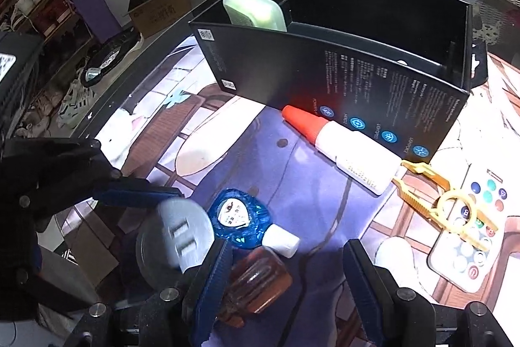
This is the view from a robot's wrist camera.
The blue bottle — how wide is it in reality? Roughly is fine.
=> I'd estimate 3 centimetres.
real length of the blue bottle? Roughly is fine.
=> My estimate is 6 centimetres.
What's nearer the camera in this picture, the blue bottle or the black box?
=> The black box is closest.
